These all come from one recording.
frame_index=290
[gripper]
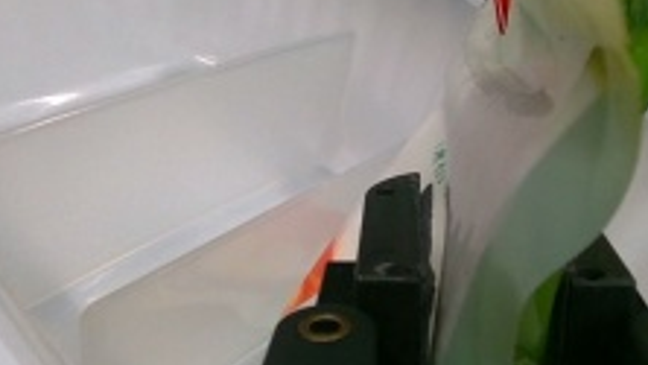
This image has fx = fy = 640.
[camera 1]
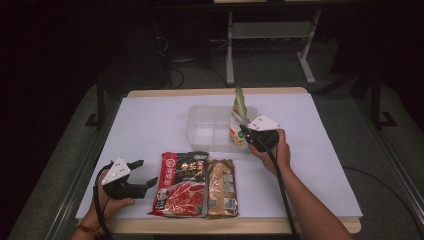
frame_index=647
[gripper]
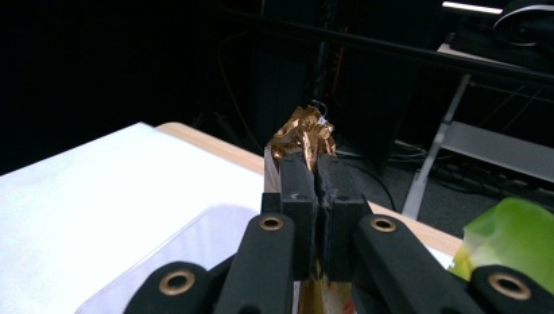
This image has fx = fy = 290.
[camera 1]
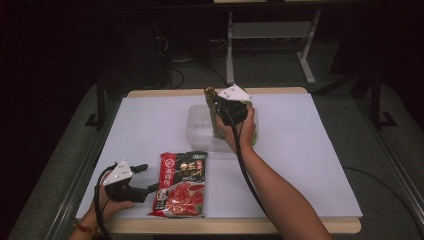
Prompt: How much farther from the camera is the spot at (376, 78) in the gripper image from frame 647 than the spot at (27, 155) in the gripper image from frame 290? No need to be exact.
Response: 124 centimeters

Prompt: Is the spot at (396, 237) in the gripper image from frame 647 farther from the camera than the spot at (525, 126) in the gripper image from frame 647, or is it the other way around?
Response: The spot at (525, 126) in the gripper image from frame 647

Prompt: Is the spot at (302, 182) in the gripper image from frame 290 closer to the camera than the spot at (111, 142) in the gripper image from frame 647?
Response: Yes

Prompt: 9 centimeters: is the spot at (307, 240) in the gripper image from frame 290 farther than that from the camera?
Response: Yes

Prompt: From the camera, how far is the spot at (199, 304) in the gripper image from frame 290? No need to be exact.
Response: Approximately 15 centimeters

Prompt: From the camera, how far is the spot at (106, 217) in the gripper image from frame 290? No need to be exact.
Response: Approximately 19 centimeters

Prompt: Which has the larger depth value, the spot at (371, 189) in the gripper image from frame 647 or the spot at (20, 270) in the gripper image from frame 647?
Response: The spot at (371, 189) in the gripper image from frame 647

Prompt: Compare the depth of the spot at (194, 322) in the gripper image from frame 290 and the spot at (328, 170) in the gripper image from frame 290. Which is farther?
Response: The spot at (328, 170) in the gripper image from frame 290

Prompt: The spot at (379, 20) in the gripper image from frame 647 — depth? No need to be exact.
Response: Approximately 141 centimeters

